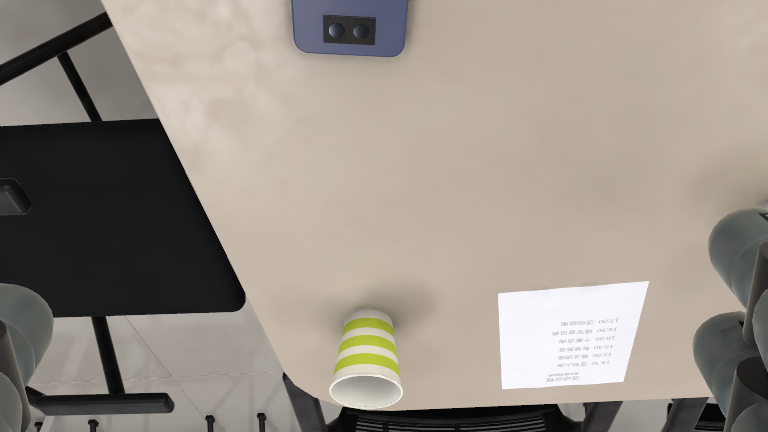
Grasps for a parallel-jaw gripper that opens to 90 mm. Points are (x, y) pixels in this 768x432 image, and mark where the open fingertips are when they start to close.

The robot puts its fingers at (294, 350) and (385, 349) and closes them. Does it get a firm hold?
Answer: No

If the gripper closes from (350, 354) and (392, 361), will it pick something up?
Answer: No

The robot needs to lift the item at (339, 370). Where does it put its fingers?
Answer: [[323, 363], [410, 366]]

